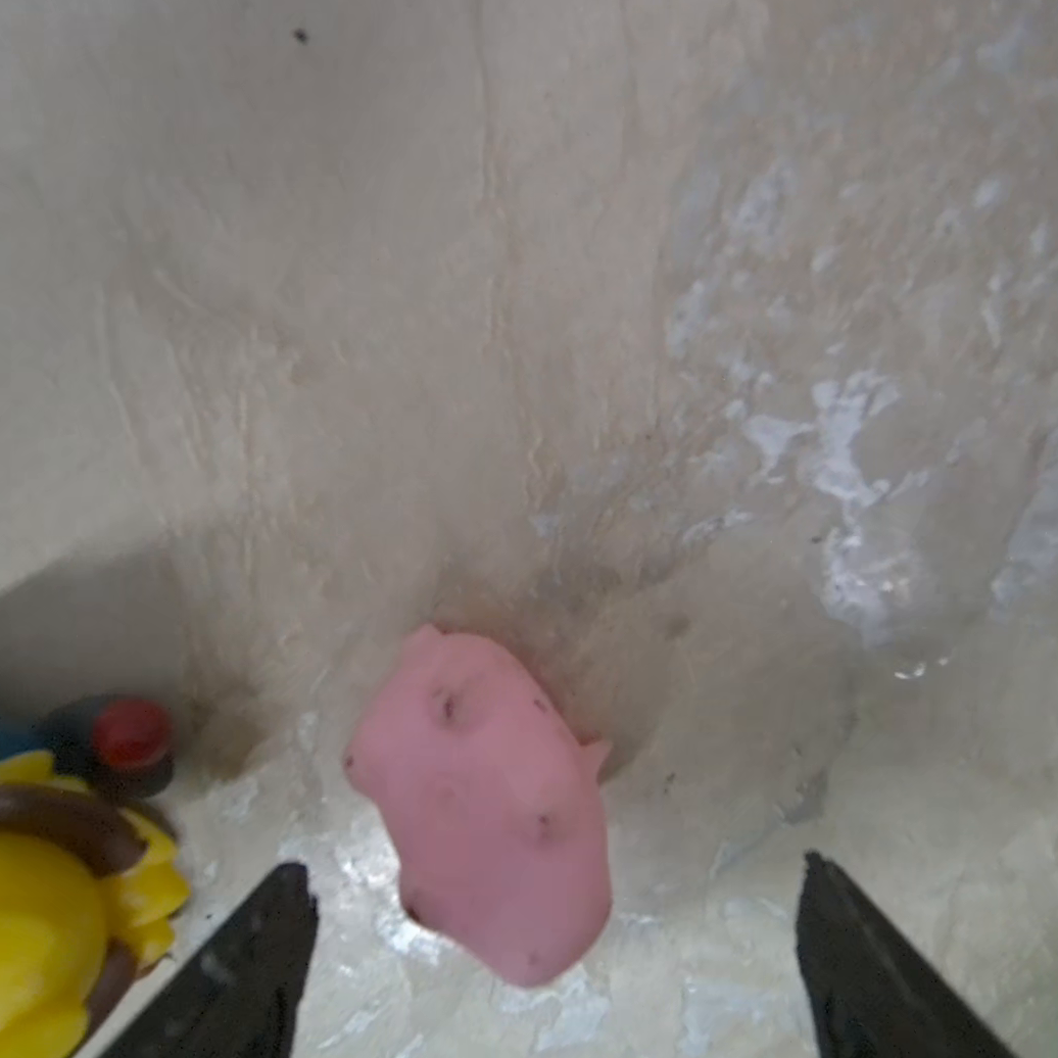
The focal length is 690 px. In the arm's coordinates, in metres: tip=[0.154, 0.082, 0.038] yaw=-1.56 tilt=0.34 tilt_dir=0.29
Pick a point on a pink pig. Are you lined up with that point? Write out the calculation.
Pink pig: pixel (468, 760)
Spot straight below the gripper: (548, 913)
Offset right in the picture: about -0.011 m
Offset up in the picture: about 0.019 m
Picture right, in the arm's axes = (cos(yaw), sin(yaw)) = (cos(-1.56), sin(-1.56)) = (0.011, -1.000)
Picture up, in the arm's axes = (-sin(yaw), cos(yaw)) = (1.000, 0.011)
Move = offset right * picture right + offset up * picture up = -0.011 * (0.011, -1.000) + 0.019 * (1.000, 0.011) = (0.019, 0.011) m
New position = tip + move = (0.154, 0.082) + (0.019, 0.011) = (0.173, 0.093) m
Distance to move = sqrt(0.019^2 + 0.011^2) = 0.022 m
Lined up (within 0.02 m)? 0.022 >= 0.02, so no
